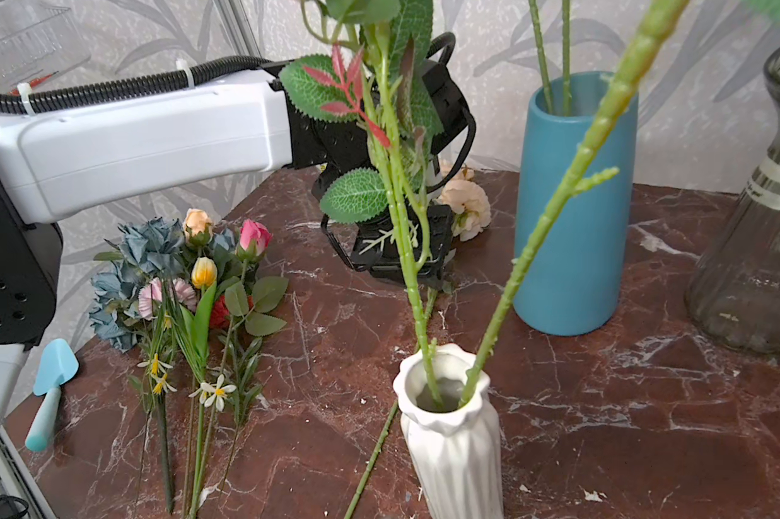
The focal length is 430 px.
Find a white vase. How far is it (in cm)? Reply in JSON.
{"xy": [453, 441], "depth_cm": 23.6}
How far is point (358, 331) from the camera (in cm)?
53.2
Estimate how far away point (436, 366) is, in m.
0.25
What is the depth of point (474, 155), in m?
0.70
